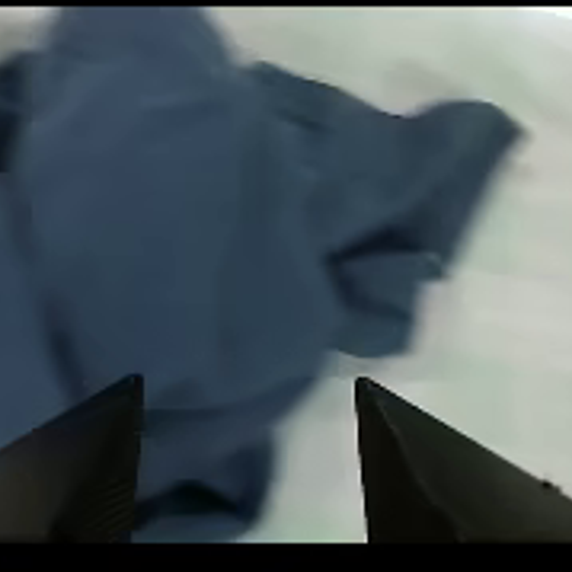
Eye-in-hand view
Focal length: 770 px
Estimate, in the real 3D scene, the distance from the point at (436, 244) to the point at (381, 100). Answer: 7.1cm
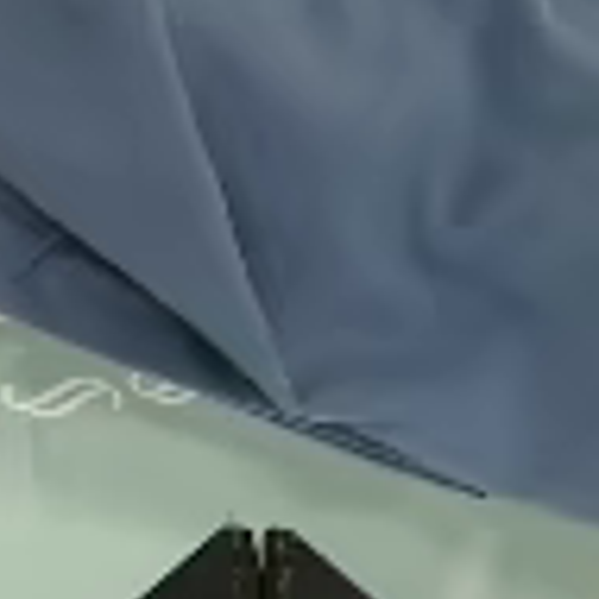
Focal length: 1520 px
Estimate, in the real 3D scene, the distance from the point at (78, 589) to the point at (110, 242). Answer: 8.3cm
